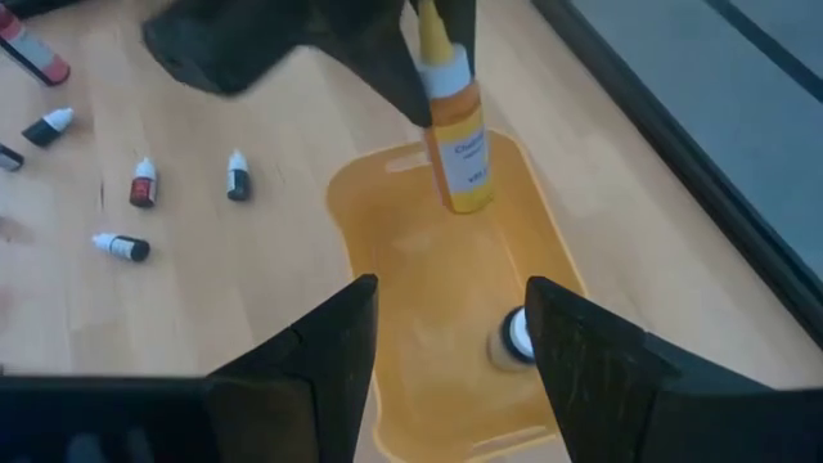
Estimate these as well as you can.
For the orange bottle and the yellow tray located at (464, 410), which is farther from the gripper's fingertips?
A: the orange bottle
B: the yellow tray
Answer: B
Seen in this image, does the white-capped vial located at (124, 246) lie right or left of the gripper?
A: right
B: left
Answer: B
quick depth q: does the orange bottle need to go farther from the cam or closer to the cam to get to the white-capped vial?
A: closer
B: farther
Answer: B
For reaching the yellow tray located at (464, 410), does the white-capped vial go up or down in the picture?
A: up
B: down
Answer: B
